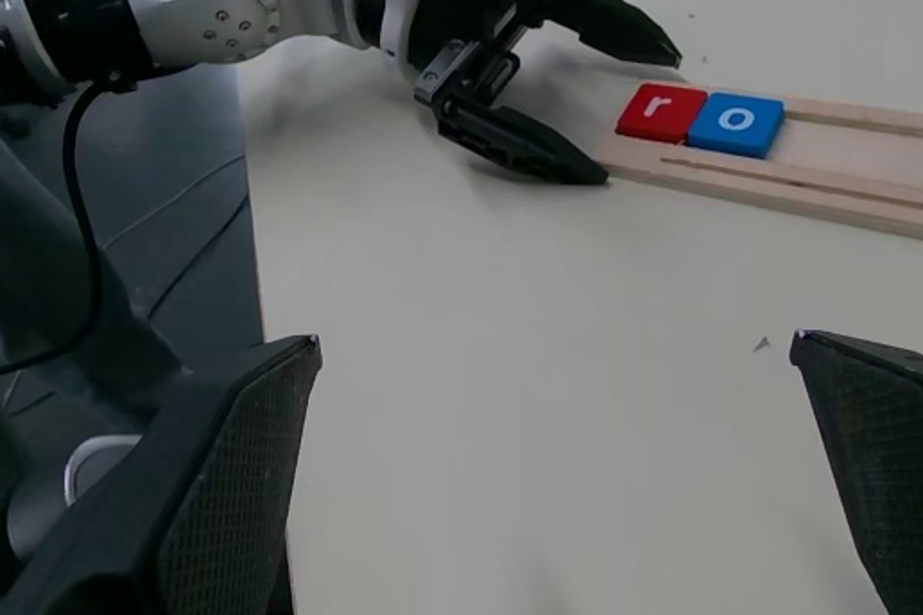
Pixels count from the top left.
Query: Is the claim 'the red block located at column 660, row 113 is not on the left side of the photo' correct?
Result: Yes
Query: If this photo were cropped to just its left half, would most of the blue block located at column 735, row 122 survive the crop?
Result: No
